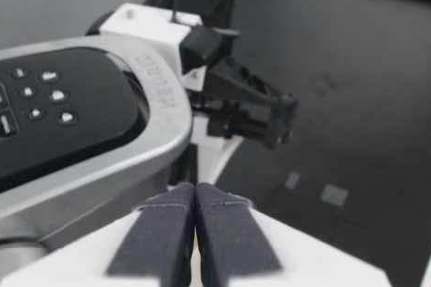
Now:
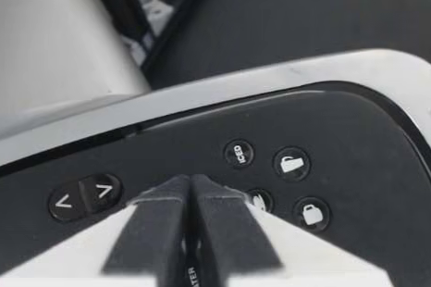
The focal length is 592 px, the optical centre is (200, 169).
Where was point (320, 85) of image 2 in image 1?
[73, 47]
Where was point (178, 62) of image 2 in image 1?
hidden
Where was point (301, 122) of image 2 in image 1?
[58, 60]
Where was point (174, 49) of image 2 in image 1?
hidden
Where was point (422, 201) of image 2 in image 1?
[123, 90]
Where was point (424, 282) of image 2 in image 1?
[121, 124]
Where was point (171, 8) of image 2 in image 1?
hidden
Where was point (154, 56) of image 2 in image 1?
hidden
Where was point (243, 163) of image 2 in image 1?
[23, 76]
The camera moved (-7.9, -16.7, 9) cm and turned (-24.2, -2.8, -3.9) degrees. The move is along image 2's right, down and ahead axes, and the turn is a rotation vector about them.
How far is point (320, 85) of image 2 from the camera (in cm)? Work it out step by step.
Same point in image 1: (73, 47)
Lens distortion: small
With the camera's turn undone = (73, 47) rotated by (24.2, 2.8, 3.9) degrees = (100, -265)
Shift in y = -265 - 85 = -350 px
Pixels from centre = -265 - 169 = -434 px
Depth = (focal length * move down - pixels from centre * move ahead) / shift = (592 * (-16.7) - (-434) * 9) / (-350) = (-9886.4 - (-3906)) / (-350) = -5980.4 / (-350) = 17.1 cm
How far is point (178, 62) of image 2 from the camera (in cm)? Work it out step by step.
Same point in image 1: hidden, so can't triangulate
Estimated depth: about 48.3 cm
